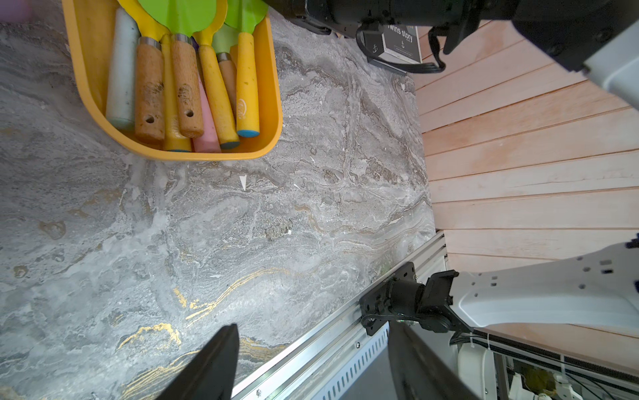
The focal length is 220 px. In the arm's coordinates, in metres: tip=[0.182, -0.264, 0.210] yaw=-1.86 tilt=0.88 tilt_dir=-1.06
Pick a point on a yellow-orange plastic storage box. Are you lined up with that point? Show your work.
Yellow-orange plastic storage box: pixel (90, 15)
Where the gripper would land if it went straight down: (197, 271)
Gap right in the image ≈ -0.102 m
Gap up in the image ≈ 0.219 m
Image right, in the arm's axes = (cos(yaw), sin(yaw)) = (cos(-1.86), sin(-1.86)) = (-0.285, -0.958)
Image up, in the arm's axes = (-sin(yaw), cos(yaw)) = (0.958, -0.285)
Move = gap right * image right + gap up * image up = -0.102 * (-0.285, -0.958) + 0.219 * (0.958, -0.285) = (0.239, 0.035) m
New position = tip + move = (0.182, -0.264) + (0.239, 0.035) = (0.421, -0.229) m
Distance to move = sqrt(0.239^2 + 0.035^2) = 0.242 m
Lined up (within 0.02 m)? 0.242 >= 0.02, so no
